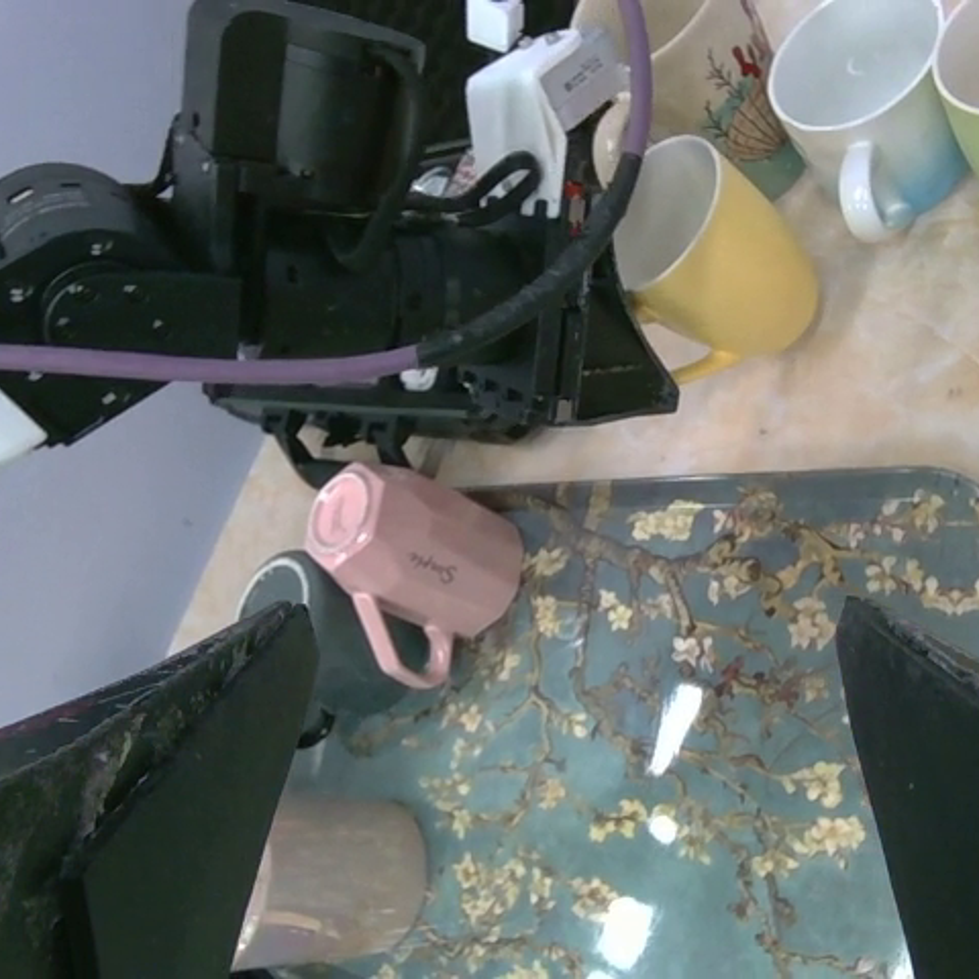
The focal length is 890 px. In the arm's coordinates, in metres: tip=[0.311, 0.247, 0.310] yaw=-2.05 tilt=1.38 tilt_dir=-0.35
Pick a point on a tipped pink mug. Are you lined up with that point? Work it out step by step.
Tipped pink mug: pixel (417, 547)
Going straight down, the gripper lands at: (956, 811)
Error right in the picture ~ -0.237 m
Error up in the picture ~ 0.143 m
Picture right, in the arm's axes = (cos(yaw), sin(yaw)) = (cos(-2.05), sin(-2.05)) = (-0.461, -0.887)
Picture up, in the arm's axes = (-sin(yaw), cos(yaw)) = (0.887, -0.461)
Move = error right * picture right + error up * picture up = -0.237 * (-0.461, -0.887) + 0.143 * (0.887, -0.461) = (0.236, 0.144) m
Target = tip + move = (0.311, 0.247) + (0.236, 0.144) = (0.547, 0.391) m
Distance to move = sqrt(0.236**2 + 0.144**2) = 0.276 m
Lined up (within 0.02 m)? 0.276 >= 0.02, so no
